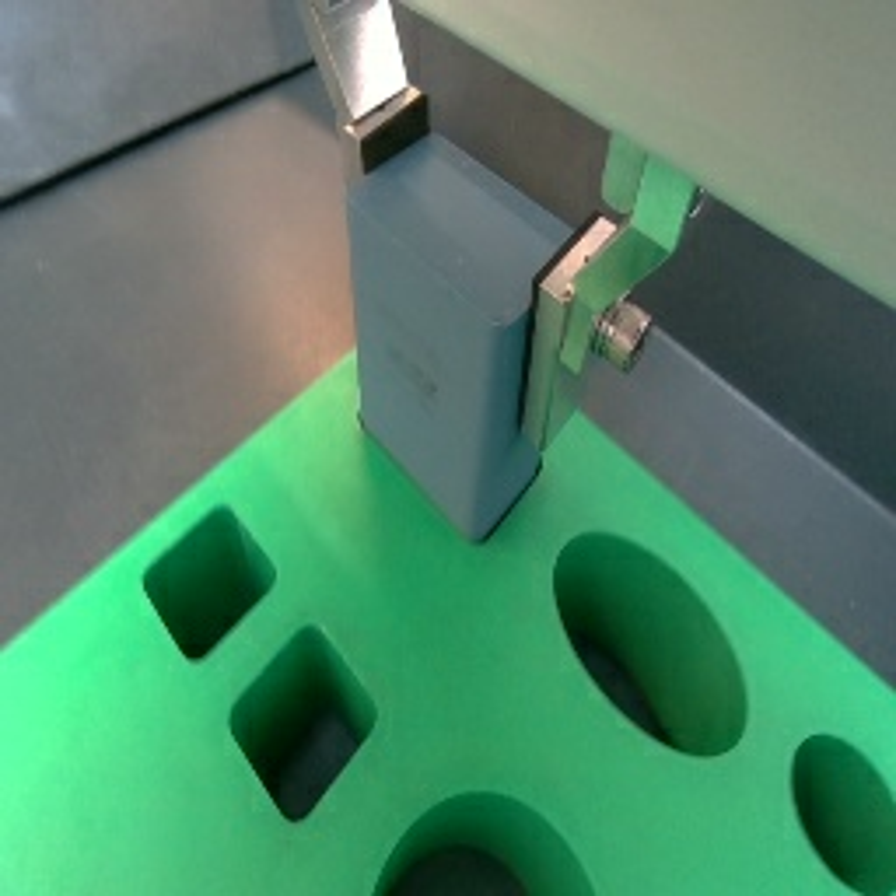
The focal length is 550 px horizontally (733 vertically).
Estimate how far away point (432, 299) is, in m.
0.116
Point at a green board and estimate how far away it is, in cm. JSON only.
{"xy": [155, 715], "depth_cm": 12.6}
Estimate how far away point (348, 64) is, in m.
0.121
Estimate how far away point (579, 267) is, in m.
0.106
